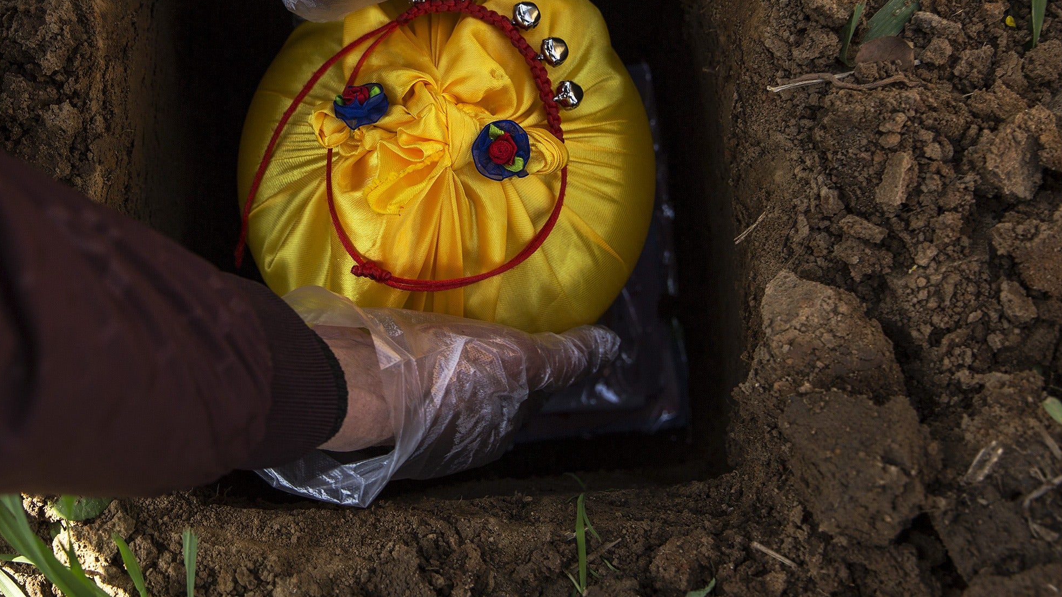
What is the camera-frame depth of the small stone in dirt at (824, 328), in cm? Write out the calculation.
Edges: (763, 324), (900, 368)
Physical size across the line of sight ≈ 7.1 cm
Size in the image = √((900 − 763)² + (368 − 324)²) = 144 px
Focal length ≈ 1780 px
Depth = focal length × physical size / size in the image = 1780 × 7.1 / 144 = 87.8 cm
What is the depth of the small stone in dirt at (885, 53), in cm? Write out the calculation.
Edges: (855, 56), (915, 60)
Physical size across the line of sight ≈ 3.1 cm
Size in the image = √((915 − 855)² + (60 − 56)²) = 60 px
Depth = focal length × physical size / size in the image = 1780 × 3.1 / 60 = 92.0 cm
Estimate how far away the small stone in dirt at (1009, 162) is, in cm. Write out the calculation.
Edges: (1000, 125), (1028, 199)
Physical size across the line of sight ≈ 3.8 cm
Size in the image = √((1028 − 1000)² + (199 − 125)²) = 79 px
Depth = focal length × physical size / size in the image = 1780 × 3.8 / 79 = 85.6 cm
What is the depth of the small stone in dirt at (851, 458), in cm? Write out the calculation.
Edges: (855, 395), (856, 540)
Physical size across the line of sight ≈ 6.8 cm
Size in the image = √((856 − 855)² + (540 − 395)²) = 145 px
Depth = focal length × physical size / size in the image = 1780 × 6.8 / 145 = 83.5 cm
